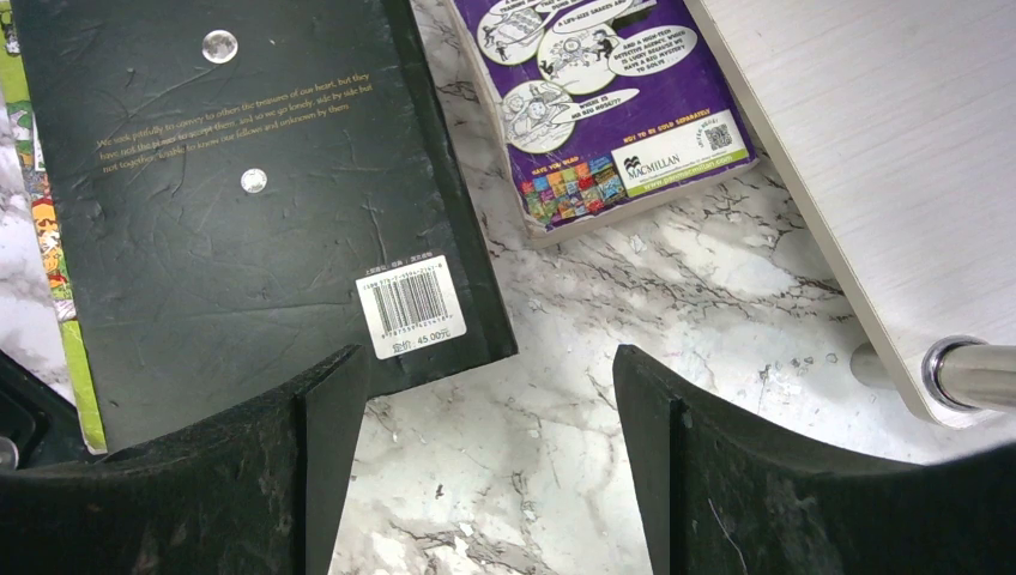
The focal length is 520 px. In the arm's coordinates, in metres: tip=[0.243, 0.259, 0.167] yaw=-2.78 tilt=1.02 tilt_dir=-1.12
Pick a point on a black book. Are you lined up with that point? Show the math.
Black book: pixel (273, 240)
Where the gripper would land if lowered vertically: (511, 356)
Offset right in the picture ≈ -0.087 m
Offset up in the picture ≈ 0.044 m
Picture right, in the arm's axes = (cos(yaw), sin(yaw)) = (cos(-2.78), sin(-2.78)) = (-0.935, -0.354)
Picture up, in the arm's axes = (-sin(yaw), cos(yaw)) = (0.354, -0.935)
Move = offset right × picture right + offset up × picture up = -0.087 × (-0.935, -0.354) + 0.044 × (0.354, -0.935) = (0.097, -0.010) m
Goal = tip + move = (0.243, 0.259) + (0.097, -0.010) = (0.340, 0.249) m
Length of the move = √(0.097² + (-0.010)²) = 0.098 m
Lined up (within 0.02 m)? 0.098 ≥ 0.02, so no
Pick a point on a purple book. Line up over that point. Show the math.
Purple book: pixel (604, 92)
Where the gripper would land if lowered vertically: (511, 356)
Offset right in the picture ≈ 0.043 m
Offset up in the picture ≈ 0.144 m
Picture right, in the arm's axes = (cos(yaw), sin(yaw)) = (cos(-2.78), sin(-2.78)) = (-0.935, -0.354)
Picture up, in the arm's axes = (-sin(yaw), cos(yaw)) = (0.354, -0.935)
Move = offset right × picture right + offset up × picture up = 0.043 × (-0.935, -0.354) + 0.144 × (0.354, -0.935) = (0.011, -0.150) m
Goal = tip + move = (0.243, 0.259) + (0.011, -0.150) = (0.254, 0.109) m
Length of the move = √(0.011² + (-0.150)²) = 0.150 m
Already lined up (within 0.02 m)? 0.150 ≥ 0.02, so no
